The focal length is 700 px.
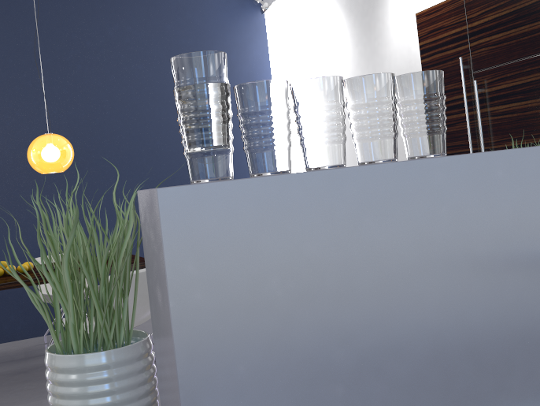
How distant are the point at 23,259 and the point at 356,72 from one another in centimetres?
373

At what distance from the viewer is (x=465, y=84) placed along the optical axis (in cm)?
528

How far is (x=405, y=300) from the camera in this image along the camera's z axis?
92 cm

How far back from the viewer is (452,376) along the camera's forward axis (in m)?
0.95

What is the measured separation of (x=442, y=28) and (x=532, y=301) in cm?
478

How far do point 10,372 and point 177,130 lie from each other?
304cm

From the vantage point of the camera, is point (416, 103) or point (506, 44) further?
point (506, 44)

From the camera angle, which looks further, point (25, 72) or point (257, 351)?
point (25, 72)

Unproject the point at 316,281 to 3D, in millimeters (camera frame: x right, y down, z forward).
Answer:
(58, 96, 872)

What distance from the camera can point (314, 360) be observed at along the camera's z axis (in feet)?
2.85

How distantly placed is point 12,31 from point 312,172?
6611 millimetres

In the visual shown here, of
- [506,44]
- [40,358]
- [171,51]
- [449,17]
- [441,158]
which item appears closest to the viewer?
[441,158]

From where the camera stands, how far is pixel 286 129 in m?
0.88

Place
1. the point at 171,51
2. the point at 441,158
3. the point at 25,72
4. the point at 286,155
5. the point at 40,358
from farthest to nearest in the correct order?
the point at 171,51
the point at 25,72
the point at 40,358
the point at 441,158
the point at 286,155

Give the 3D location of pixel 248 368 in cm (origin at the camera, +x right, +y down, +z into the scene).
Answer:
(-3, 20, 83)

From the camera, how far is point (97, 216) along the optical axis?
704 cm

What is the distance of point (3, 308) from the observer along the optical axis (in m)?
6.67

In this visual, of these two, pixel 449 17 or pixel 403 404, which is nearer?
pixel 403 404

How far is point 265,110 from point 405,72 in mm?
5413

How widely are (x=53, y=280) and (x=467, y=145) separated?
4.78 metres

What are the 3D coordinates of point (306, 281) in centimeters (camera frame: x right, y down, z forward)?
(4, 10, 87)

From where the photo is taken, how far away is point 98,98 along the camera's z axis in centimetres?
705

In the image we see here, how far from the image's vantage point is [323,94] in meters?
0.90
